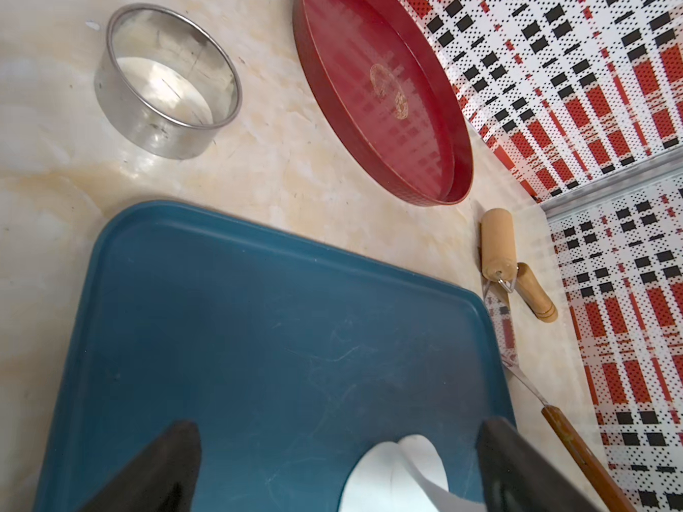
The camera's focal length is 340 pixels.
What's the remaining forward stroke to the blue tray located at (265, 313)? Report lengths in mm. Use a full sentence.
Ignoring sideways offset, the blue tray located at (265, 313) is ahead of the fingertips along the gripper's axis by 102 mm.
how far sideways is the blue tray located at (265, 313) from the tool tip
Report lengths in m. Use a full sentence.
Lining my fingers up with the blue tray located at (265, 313) takes a sideways move of 0.041 m left.
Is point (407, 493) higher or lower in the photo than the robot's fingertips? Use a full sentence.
Point (407, 493) is lower in the photo.
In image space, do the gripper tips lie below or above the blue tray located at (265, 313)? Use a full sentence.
In the image, the gripper tips are below the blue tray located at (265, 313).
